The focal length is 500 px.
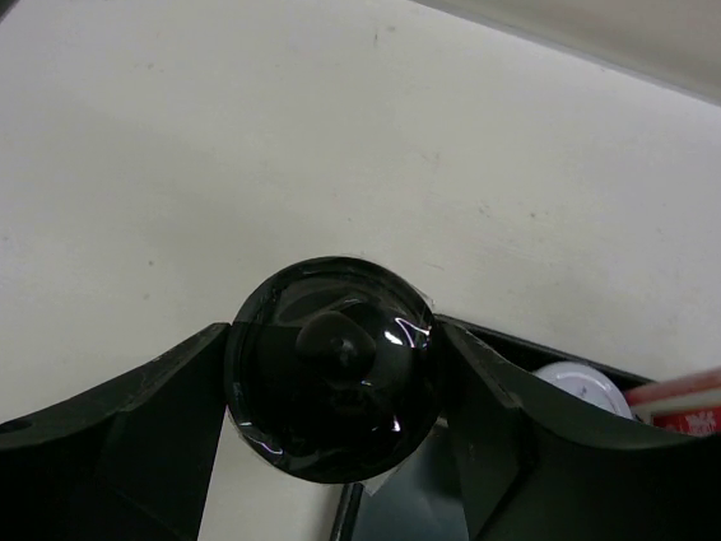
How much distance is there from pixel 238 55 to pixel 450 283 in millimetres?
266

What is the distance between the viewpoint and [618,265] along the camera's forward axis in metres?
0.405

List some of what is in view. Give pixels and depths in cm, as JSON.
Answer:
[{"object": "glossy black-capped bottle", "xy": [333, 407], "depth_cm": 11.9}]

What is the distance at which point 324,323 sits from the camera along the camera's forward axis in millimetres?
114

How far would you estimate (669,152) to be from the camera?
1.528ft

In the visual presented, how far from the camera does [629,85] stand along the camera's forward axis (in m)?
0.494

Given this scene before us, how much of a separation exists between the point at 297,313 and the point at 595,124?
0.436 m

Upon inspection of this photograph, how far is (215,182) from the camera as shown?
375 mm

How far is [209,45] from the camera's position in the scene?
1.404 ft

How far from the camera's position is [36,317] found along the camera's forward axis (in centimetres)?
31.6

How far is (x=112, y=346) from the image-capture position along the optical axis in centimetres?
31.6

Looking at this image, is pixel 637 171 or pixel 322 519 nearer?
pixel 322 519

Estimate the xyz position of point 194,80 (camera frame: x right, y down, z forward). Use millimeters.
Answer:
(-138, -157, 410)

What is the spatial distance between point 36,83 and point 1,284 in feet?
0.560

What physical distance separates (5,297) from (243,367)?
27.9cm

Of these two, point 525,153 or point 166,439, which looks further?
point 525,153

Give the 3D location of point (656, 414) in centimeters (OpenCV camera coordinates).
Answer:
(15.3, 7.5, 25.6)

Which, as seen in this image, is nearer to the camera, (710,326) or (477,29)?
(710,326)
